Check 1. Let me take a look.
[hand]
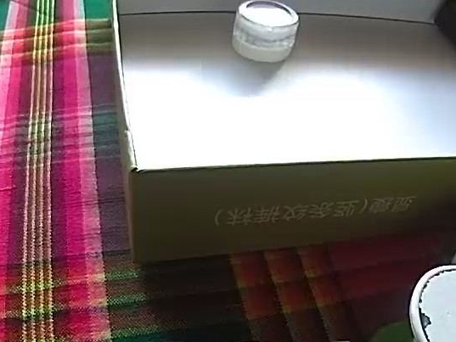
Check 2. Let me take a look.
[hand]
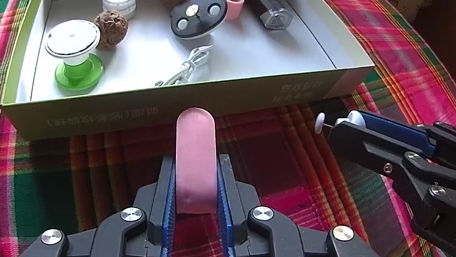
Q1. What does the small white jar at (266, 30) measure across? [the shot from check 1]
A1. 2.7 cm

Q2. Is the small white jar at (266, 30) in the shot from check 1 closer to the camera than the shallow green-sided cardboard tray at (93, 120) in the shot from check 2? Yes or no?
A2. No

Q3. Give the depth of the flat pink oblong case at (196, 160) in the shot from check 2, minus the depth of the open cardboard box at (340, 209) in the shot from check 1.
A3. -3.5 cm

